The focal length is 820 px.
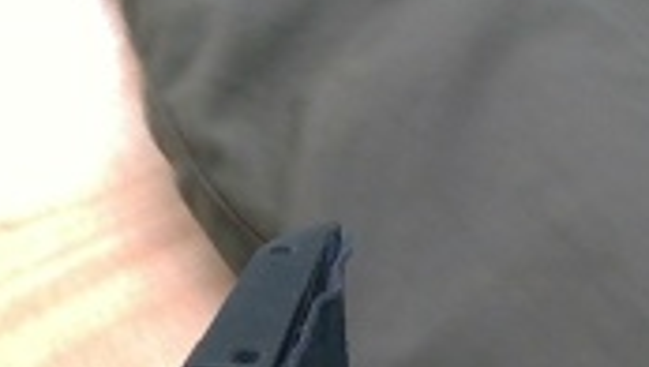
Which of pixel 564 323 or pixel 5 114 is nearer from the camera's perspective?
pixel 564 323

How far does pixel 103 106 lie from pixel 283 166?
2.71 inches

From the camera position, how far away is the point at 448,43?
177mm

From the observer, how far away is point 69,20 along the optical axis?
0.733 ft

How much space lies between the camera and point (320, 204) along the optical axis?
14.8 cm

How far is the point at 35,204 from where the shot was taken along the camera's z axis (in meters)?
0.190

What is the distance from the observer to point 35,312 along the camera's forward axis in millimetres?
175

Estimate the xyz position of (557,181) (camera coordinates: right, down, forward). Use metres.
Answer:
(0.047, 0.000, 0.160)

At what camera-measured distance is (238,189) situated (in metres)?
0.150

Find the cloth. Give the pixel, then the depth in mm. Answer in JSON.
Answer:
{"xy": [624, 39], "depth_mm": 187}

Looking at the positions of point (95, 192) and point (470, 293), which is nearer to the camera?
point (470, 293)

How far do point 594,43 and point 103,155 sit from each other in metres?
0.116

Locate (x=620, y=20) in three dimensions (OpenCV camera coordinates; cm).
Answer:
(7.1, -3.9, 19.1)

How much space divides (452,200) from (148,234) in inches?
2.73

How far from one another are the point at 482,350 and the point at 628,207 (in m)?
0.049

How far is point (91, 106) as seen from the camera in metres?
0.206

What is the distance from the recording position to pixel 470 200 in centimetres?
15.6

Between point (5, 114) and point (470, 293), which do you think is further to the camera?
point (5, 114)
